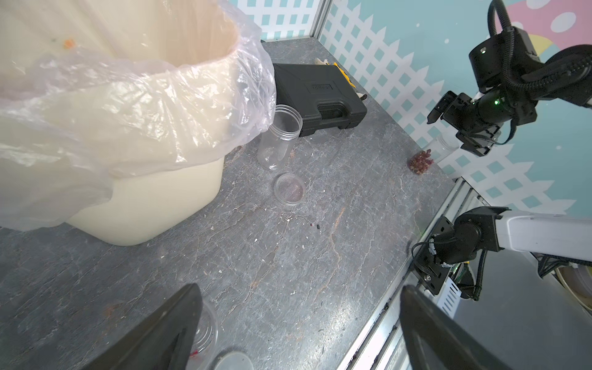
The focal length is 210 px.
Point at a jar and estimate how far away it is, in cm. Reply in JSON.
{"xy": [278, 139], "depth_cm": 36.2}
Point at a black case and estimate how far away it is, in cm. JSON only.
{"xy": [315, 89], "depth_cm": 52.7}
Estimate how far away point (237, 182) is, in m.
0.406
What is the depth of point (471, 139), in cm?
41.6
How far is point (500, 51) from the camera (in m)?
0.321
